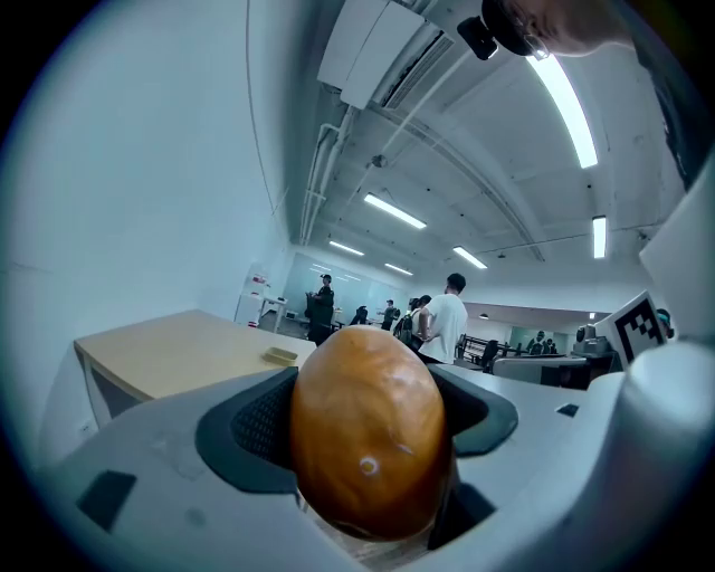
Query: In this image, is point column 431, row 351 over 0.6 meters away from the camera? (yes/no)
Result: yes
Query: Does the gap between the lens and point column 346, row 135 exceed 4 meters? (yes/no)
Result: no
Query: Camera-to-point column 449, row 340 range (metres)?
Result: ~1.33 meters
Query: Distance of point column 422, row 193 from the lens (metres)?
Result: ~2.86 meters
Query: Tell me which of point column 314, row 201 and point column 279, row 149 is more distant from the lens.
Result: point column 314, row 201
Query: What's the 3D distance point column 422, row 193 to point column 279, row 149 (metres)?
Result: ~2.56 meters
